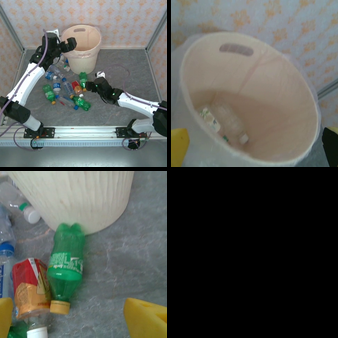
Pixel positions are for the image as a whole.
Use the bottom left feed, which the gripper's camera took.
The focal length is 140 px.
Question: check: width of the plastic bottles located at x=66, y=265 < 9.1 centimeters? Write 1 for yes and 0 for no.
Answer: 1

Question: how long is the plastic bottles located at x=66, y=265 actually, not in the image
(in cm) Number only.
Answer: 15.7

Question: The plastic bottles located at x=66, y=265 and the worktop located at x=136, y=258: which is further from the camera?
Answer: worktop

